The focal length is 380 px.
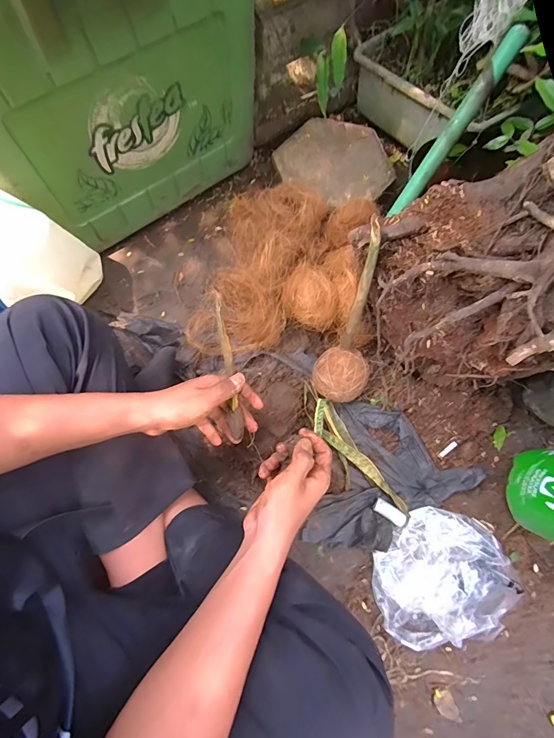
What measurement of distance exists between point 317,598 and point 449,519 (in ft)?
1.004

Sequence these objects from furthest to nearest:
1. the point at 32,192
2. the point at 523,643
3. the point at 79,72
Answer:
the point at 523,643
the point at 32,192
the point at 79,72

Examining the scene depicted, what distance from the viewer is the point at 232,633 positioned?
13.54 inches

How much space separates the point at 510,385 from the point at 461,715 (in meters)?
0.490

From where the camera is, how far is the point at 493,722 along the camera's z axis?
55.5 cm

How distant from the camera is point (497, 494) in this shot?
614 millimetres

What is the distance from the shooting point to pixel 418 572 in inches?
22.40

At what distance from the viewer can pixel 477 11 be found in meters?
0.306

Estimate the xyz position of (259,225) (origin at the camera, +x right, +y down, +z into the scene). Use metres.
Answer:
(-0.028, -0.225, 0.602)

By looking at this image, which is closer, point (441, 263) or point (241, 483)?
point (441, 263)

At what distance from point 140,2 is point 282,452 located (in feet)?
1.740

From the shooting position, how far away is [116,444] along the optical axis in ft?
1.466

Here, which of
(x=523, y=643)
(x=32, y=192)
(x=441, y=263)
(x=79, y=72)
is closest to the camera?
(x=441, y=263)

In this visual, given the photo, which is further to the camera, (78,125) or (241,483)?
(241,483)

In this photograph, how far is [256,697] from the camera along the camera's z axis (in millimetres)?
339

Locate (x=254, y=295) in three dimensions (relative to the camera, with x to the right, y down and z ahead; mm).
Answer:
(-36, -116, 598)

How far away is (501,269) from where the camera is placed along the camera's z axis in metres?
0.380

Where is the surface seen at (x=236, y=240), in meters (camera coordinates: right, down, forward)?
(-0.065, -0.206, 0.612)

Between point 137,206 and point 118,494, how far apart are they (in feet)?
1.563

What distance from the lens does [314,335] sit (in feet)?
2.195

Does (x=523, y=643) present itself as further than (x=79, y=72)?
Yes

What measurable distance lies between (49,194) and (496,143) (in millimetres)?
661

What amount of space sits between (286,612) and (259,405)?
0.737 feet
